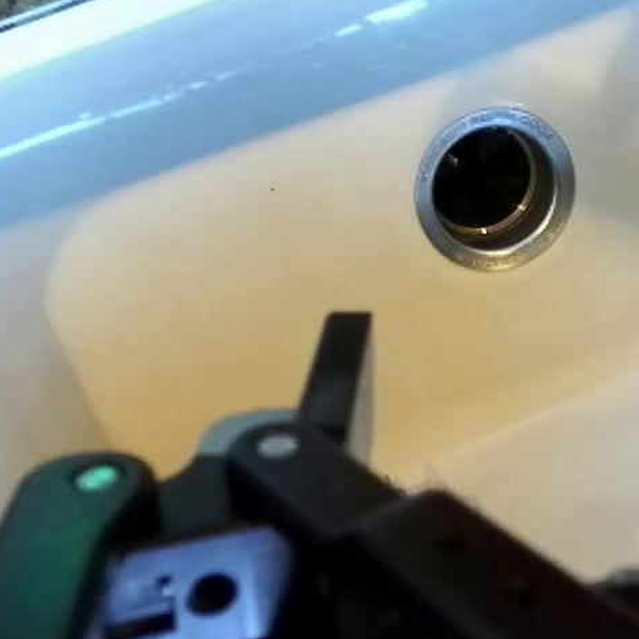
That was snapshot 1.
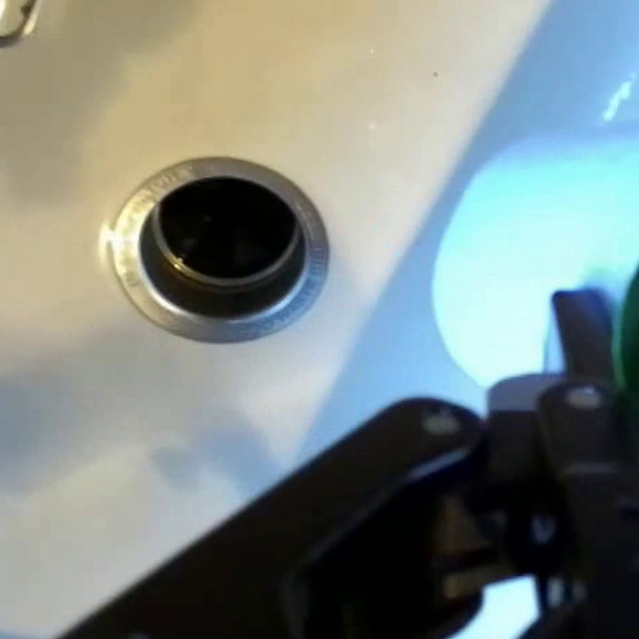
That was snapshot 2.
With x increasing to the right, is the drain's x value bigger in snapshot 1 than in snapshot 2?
yes
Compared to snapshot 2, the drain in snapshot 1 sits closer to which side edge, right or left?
right
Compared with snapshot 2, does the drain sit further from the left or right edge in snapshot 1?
left
